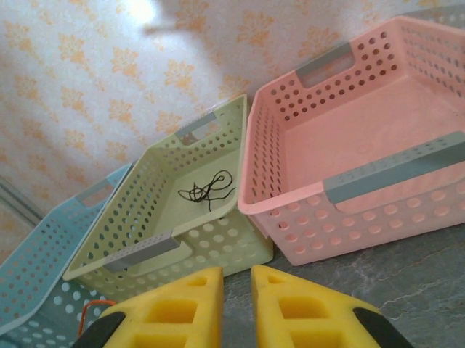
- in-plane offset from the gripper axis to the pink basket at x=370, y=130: 6.4 inches right, 1.3 inches down
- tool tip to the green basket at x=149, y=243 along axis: 4.8 inches
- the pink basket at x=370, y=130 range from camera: 13.4 inches
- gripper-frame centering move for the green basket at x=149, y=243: 2.9 inches left, 3.4 inches down
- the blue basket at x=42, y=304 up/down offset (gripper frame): 5.9 inches down
